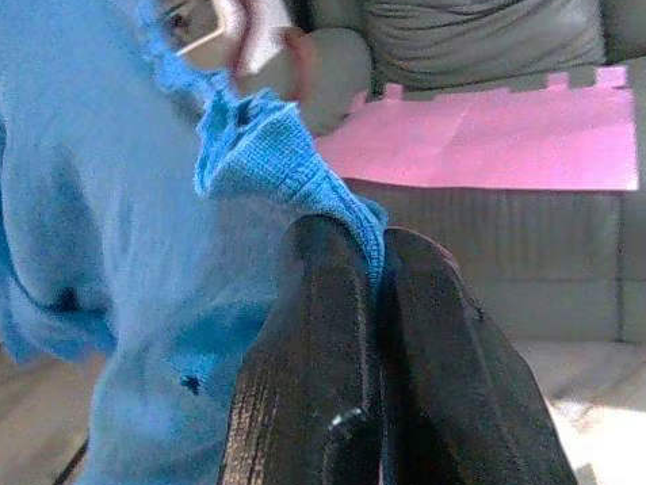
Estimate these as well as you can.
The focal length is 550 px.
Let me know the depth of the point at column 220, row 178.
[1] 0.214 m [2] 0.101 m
2
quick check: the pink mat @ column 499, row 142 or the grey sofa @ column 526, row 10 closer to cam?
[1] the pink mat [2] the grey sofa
1
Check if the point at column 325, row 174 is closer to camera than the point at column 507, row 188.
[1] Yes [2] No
1
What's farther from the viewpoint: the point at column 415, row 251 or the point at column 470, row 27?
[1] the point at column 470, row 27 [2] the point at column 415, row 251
1
